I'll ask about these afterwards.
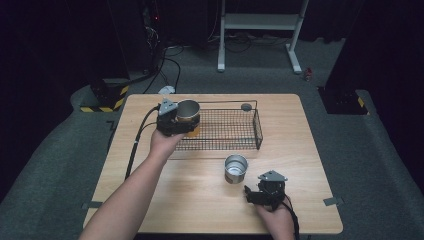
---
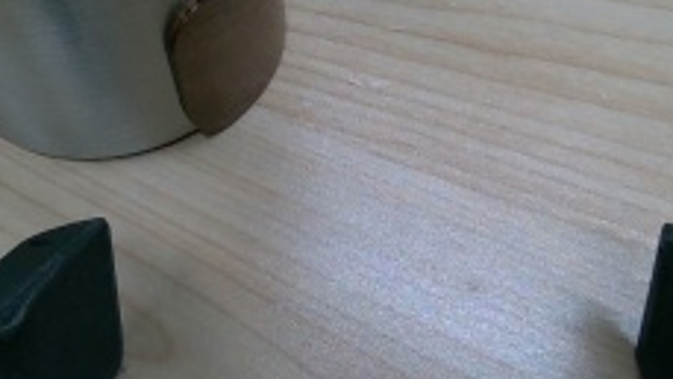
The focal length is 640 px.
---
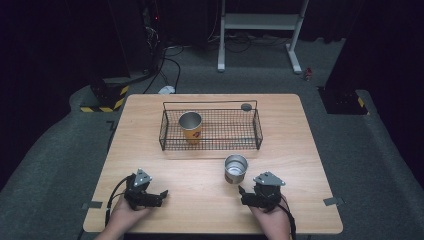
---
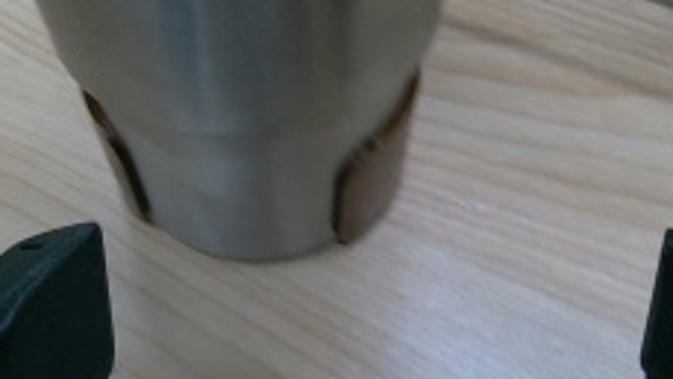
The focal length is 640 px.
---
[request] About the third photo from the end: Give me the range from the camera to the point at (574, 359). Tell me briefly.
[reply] Close to 10.1 cm.
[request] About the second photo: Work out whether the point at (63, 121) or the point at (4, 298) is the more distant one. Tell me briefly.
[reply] The point at (63, 121), it's more distant.
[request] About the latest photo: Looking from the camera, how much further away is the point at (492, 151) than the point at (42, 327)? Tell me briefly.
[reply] The point at (492, 151) is 9.5 cm farther back.
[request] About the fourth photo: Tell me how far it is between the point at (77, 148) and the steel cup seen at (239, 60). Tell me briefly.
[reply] Approximately 8.4 cm.
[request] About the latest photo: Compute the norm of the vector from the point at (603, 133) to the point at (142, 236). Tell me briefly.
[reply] Around 11.9 cm, point to point.
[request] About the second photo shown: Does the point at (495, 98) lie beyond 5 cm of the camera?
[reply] yep
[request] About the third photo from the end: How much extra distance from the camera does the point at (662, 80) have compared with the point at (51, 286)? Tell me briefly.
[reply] Estimated 5.9 cm.
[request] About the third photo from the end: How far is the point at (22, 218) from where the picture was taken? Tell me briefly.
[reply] 11.2 cm from the camera.
